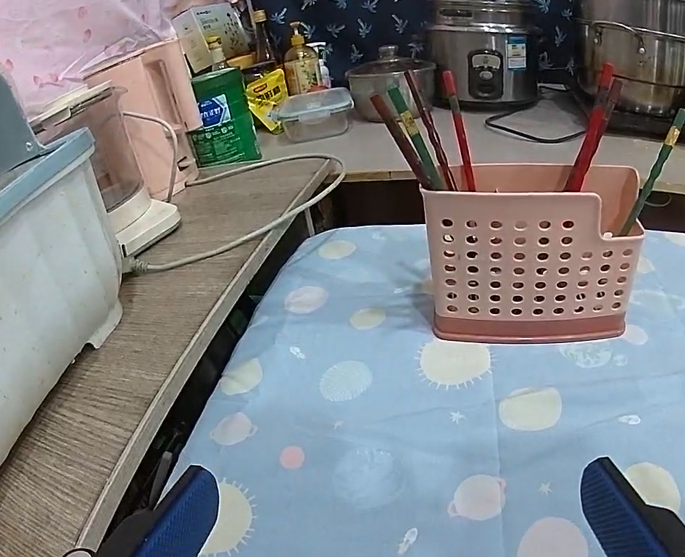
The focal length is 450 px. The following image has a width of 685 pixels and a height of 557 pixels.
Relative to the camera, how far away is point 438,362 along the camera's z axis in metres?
0.382

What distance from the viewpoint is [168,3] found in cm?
86.8

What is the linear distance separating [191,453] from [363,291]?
24.6 centimetres

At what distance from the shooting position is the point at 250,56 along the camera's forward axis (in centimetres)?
104.5

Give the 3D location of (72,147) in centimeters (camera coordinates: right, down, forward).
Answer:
(-22.4, -11.3, 30.8)

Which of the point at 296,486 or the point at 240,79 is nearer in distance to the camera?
the point at 296,486

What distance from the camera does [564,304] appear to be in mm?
351

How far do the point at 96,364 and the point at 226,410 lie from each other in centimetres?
13.6

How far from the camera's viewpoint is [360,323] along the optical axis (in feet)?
1.459

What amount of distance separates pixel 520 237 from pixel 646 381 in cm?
16.9

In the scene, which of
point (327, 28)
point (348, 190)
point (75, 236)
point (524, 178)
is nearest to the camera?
point (75, 236)

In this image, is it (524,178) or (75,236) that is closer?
(75,236)

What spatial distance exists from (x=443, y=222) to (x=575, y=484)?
8.76 inches

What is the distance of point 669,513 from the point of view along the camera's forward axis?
0.216 ft

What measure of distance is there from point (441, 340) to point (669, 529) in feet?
1.133

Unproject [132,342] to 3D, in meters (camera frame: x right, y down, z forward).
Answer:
(-0.201, 0.055, 0.388)

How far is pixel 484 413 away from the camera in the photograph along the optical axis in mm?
325

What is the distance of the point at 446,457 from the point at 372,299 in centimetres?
20.6

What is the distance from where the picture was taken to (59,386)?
0.355 metres

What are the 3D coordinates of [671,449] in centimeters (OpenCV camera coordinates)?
(24.8, 12.4, 25.1)

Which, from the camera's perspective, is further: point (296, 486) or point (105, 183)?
point (105, 183)

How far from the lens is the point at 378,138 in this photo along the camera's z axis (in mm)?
806

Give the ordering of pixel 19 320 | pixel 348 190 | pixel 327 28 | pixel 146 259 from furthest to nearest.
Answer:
pixel 327 28, pixel 348 190, pixel 146 259, pixel 19 320
